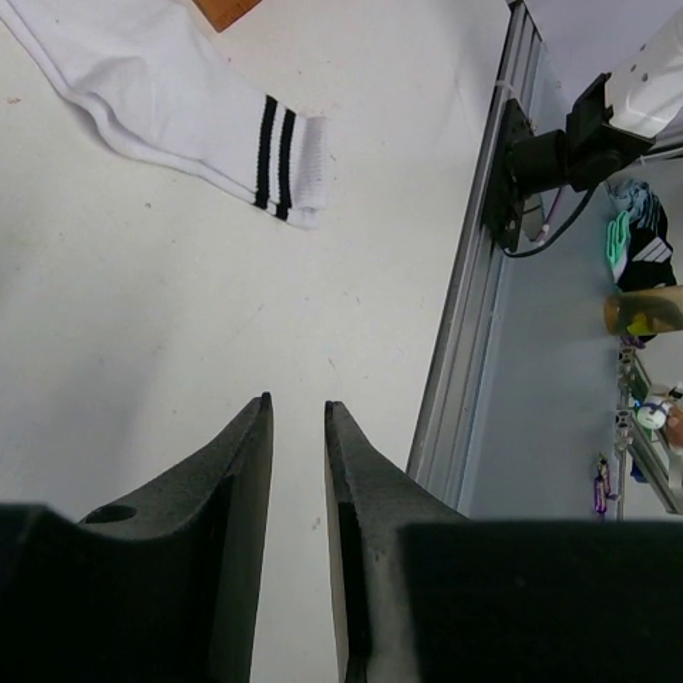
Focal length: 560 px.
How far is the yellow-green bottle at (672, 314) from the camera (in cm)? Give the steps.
Actual span: about 7.4 cm
Edge pixels: (668, 286), (675, 332)
Span in the image = sqrt((675 - 668)^2 + (332 - 286)^2) = 47 px
Depth = focal length * actual span / span in the image = 560 * 7.4 / 47 = 88.2 cm
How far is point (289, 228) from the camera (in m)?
0.377
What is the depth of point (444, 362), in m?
0.510
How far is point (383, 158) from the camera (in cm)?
46.9
